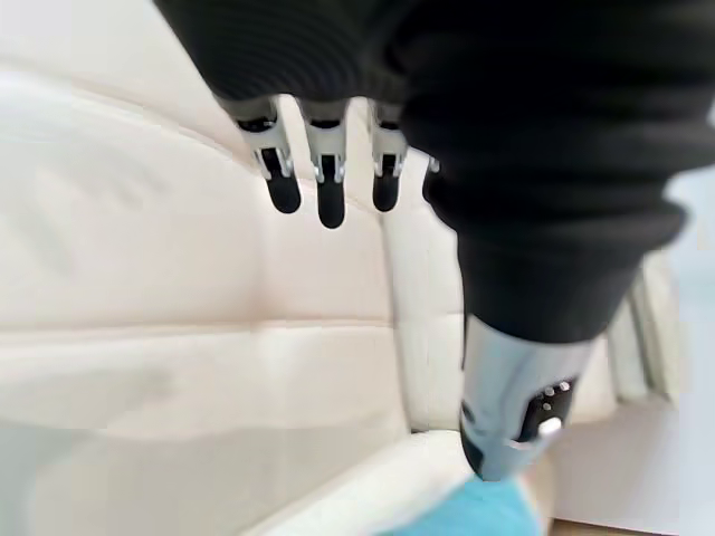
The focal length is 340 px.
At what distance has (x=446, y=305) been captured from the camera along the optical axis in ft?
2.008

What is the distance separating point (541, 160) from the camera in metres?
0.053

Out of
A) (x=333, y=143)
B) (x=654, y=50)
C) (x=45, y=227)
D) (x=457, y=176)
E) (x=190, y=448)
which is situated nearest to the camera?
(x=654, y=50)

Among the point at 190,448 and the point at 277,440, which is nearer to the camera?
the point at 190,448

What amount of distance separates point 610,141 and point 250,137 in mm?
112

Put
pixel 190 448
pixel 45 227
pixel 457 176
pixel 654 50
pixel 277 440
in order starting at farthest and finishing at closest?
1. pixel 277 440
2. pixel 190 448
3. pixel 45 227
4. pixel 457 176
5. pixel 654 50

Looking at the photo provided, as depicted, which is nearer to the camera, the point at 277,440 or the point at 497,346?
the point at 497,346

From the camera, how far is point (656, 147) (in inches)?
1.95

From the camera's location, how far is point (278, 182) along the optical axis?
15.3cm

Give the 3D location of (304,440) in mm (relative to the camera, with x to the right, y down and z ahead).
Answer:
(-67, 176, 367)

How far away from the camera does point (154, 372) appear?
0.250 metres

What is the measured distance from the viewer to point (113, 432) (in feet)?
0.724

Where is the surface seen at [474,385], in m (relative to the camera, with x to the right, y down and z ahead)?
(0.029, 0.030, 0.093)

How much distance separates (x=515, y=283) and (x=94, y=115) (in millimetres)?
320

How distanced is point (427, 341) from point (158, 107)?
0.500m

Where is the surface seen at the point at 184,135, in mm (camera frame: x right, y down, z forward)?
(-167, -130, 313)

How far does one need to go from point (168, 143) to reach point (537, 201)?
0.331m

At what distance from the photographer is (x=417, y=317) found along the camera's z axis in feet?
2.043

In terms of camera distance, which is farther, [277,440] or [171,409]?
[277,440]

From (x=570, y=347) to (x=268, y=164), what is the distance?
0.406 ft

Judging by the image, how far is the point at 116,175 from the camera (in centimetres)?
25.6

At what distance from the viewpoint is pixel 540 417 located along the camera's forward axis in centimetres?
8.9
